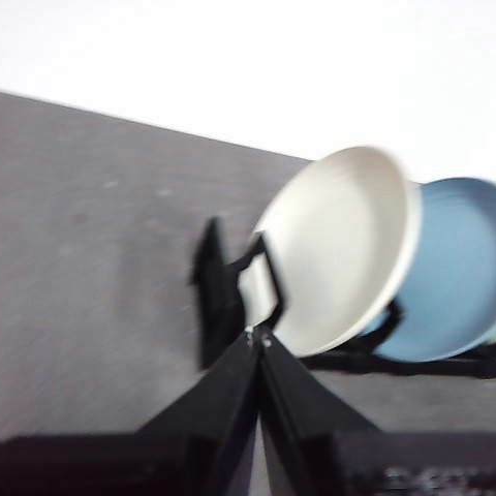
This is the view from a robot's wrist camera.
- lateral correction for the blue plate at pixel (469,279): right
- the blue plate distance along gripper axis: 29.5 centimeters
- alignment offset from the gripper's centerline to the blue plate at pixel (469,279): right 20.1 centimeters / down 11.3 centimeters
